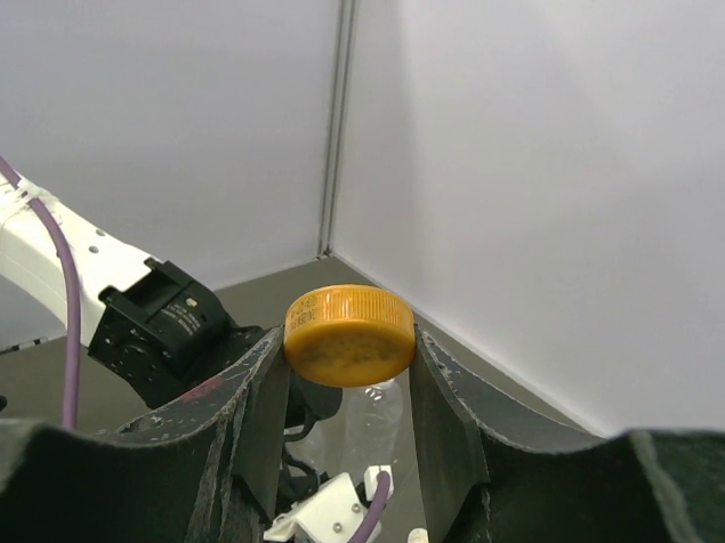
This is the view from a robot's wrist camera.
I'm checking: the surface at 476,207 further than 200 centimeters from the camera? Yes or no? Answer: no
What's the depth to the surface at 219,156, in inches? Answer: It's roughly 34.8 inches from the lens.
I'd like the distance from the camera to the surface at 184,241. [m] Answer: The surface at 184,241 sits about 0.917 meters away.
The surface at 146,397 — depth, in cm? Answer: That's 30.5 centimeters.
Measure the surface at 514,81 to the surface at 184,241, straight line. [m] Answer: About 0.685 meters, straight-line.
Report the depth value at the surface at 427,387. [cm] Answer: Approximately 9.4 centimeters.
